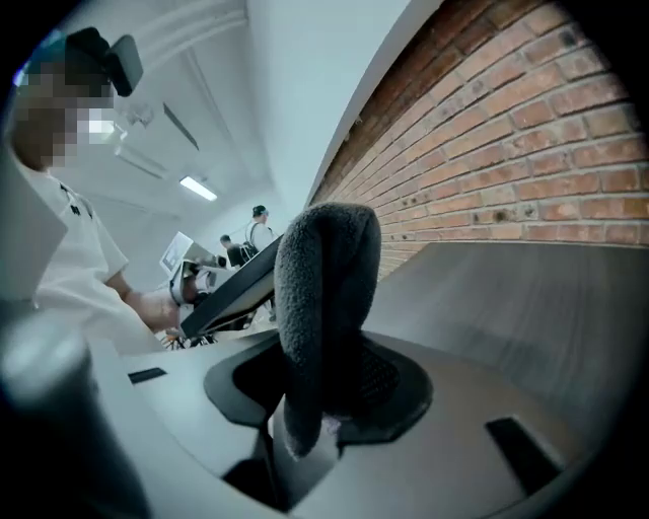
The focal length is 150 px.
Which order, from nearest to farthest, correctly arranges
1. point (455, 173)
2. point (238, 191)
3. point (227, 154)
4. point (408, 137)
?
point (455, 173) < point (408, 137) < point (227, 154) < point (238, 191)

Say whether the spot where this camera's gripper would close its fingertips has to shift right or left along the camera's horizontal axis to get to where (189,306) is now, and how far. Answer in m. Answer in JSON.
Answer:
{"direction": "left", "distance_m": 0.180}

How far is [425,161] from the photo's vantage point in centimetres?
46.8

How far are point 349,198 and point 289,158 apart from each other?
956mm

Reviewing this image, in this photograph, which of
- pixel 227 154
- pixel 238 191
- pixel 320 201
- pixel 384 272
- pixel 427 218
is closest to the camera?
pixel 427 218

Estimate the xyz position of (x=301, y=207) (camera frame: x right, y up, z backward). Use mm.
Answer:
(-321, 777, -2363)

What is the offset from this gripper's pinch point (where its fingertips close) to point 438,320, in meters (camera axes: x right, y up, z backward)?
(0.276, -0.097, -0.182)

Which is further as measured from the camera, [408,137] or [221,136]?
[221,136]

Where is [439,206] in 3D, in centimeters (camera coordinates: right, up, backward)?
(47.9, 20.3, -52.0)

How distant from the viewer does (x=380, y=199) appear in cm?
84.6

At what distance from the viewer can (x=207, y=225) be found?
12.296ft

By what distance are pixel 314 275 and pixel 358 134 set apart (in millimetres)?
926

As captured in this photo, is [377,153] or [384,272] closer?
[377,153]

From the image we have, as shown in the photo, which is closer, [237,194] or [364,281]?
[364,281]

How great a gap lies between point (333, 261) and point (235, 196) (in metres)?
4.826

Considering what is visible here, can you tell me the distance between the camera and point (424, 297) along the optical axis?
15.07 inches

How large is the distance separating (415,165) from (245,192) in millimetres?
4495

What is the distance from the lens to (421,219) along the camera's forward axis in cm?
64.7

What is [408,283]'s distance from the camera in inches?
19.20

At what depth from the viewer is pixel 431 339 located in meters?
0.261

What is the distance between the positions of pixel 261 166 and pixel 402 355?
14.277 ft

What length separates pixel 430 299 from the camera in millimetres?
361

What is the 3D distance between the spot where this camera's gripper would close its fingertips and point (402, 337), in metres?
0.315

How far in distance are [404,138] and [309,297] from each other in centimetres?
72.9

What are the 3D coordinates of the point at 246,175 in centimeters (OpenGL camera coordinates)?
(-193.1, 207.2, -346.9)

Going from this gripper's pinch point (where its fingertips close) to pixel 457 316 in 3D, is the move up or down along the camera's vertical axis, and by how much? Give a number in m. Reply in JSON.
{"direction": "down", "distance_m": 0.082}

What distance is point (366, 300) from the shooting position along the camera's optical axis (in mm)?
84
